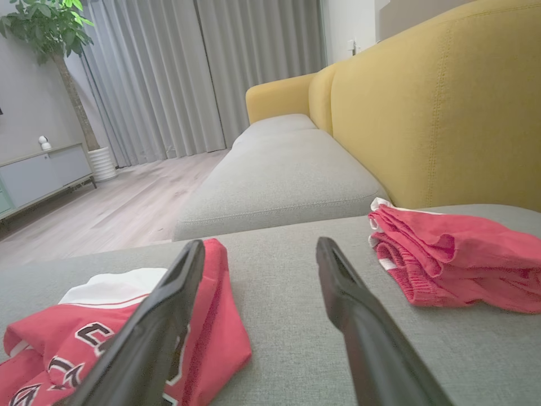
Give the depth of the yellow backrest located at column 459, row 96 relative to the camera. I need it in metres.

0.505

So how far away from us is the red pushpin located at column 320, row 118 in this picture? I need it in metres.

can't see any red pushpin

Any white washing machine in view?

nope

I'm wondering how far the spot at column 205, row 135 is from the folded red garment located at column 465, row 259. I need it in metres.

3.903

